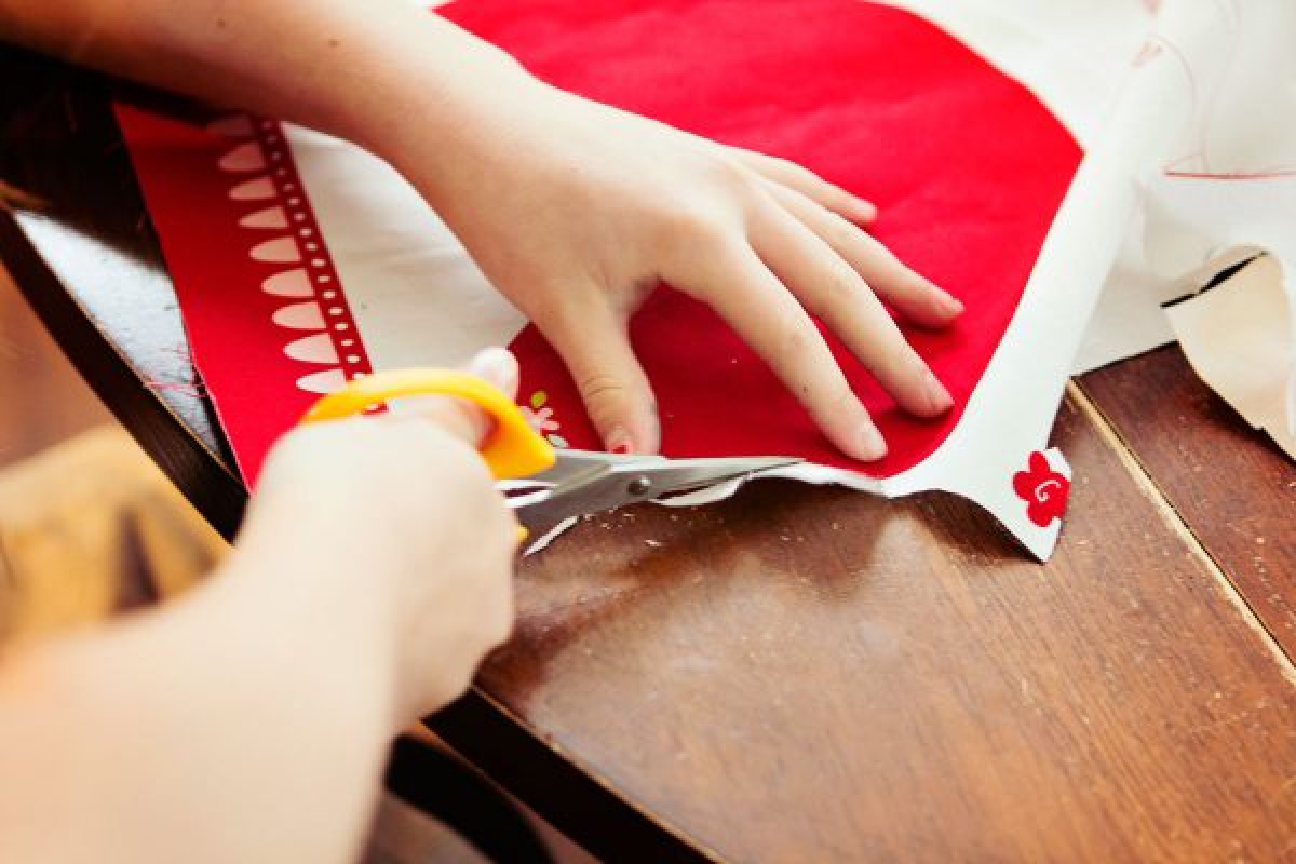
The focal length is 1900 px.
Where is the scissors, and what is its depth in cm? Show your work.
Pixel: (536, 461)
Edge pixels: (325, 396), (800, 461)
Span in pixels = √((800 − 325)² + (461 − 396)²) = 479 px
True span ≈ 13.8 cm
Distance = focal length × true span ÷ span in pixels = 1900 × 13.8 ÷ 479 = 54.7 cm
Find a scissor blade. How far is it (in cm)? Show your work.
Pixel: (629, 484)
Edge pixels: (513, 506), (800, 461)
Span in pixels = √((800 − 513)² + (506 − 461)²) = 291 px
True span ≈ 8.5 cm
Distance = focal length × true span ÷ span in pixels = 1900 × 8.5 ÷ 291 = 55.5 cm
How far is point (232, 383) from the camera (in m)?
0.604
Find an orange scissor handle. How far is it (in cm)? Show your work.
Pixel: (484, 396)
Edge pixels: (325, 396), (551, 448)
Span in pixels = √((551 − 325)² + (448 − 396)²) = 232 px
True span ≈ 6.5 cm
Distance = focal length × true span ÷ span in pixels = 1900 × 6.5 ÷ 232 = 53.2 cm
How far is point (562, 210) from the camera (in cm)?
61.0
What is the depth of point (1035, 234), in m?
0.659
